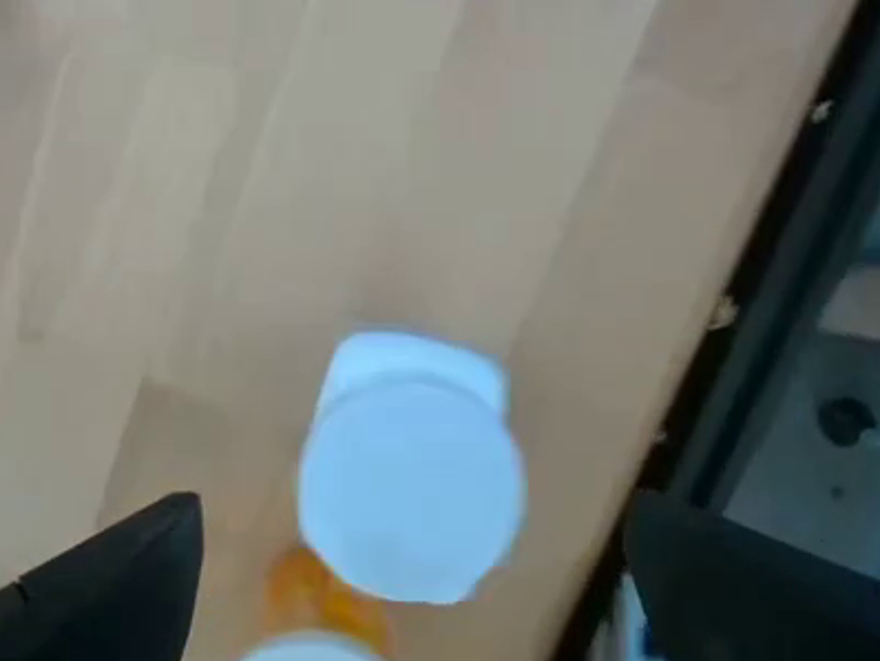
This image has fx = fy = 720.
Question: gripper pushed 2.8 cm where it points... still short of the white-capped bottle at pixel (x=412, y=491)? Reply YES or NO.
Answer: NO

